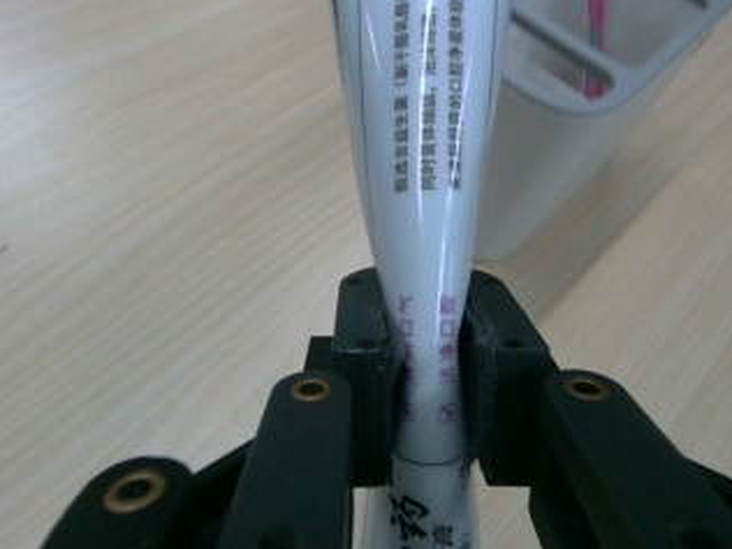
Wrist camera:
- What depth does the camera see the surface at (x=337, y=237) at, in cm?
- 26.6 centimetres
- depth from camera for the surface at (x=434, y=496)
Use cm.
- 8.8 centimetres
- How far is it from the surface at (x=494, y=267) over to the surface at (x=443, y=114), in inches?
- 7.7 inches
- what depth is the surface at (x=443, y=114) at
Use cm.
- 7.9 centimetres
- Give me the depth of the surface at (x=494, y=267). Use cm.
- 26.6 centimetres
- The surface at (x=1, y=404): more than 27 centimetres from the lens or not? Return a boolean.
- false
